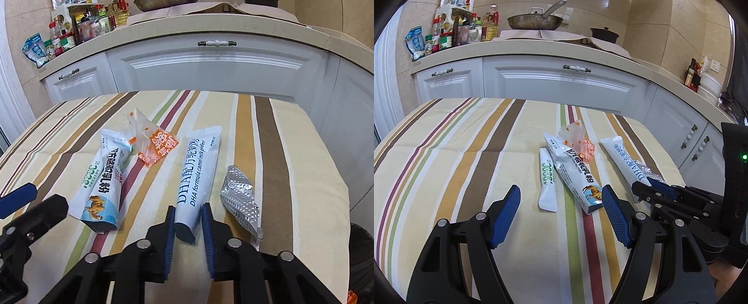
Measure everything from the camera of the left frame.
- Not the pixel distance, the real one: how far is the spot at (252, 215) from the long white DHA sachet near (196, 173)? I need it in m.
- roughly 0.056 m
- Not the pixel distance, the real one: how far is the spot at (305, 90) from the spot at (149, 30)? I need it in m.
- roughly 0.584 m
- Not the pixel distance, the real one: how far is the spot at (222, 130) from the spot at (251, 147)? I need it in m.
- roughly 0.048 m
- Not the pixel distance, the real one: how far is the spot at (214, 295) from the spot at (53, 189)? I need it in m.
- roughly 0.226 m
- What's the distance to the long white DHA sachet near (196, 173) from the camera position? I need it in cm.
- It's about 14.2 cm away.
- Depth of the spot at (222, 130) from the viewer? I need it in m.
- Its depth is about 0.226 m.
